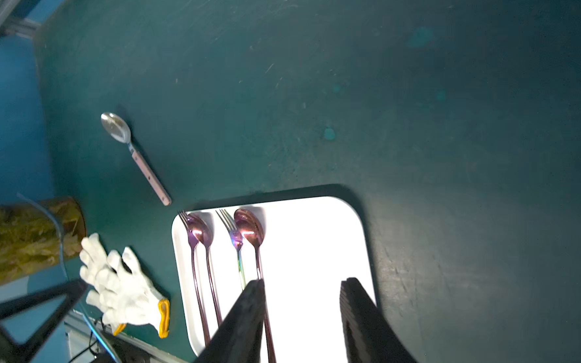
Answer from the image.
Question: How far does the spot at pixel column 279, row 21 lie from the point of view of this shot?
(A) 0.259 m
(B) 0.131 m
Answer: (A) 0.259 m

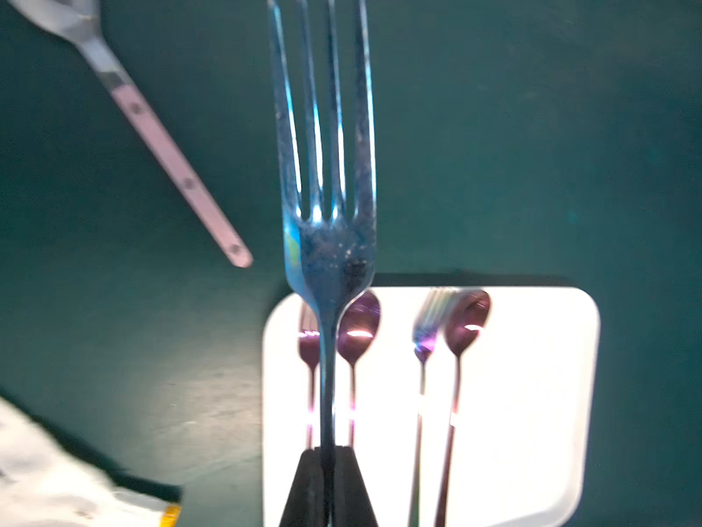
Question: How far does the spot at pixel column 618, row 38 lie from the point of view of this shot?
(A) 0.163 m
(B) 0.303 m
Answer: (B) 0.303 m

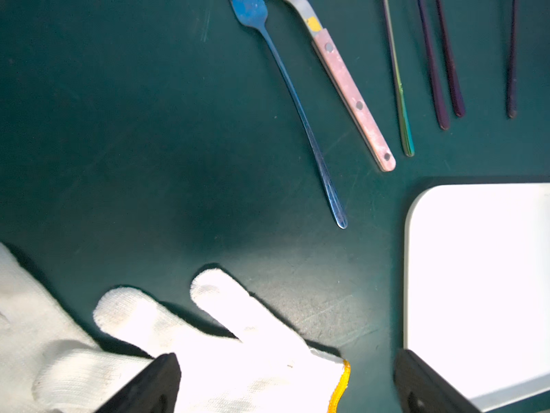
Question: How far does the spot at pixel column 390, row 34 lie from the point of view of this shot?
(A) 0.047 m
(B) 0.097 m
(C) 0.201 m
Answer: (C) 0.201 m

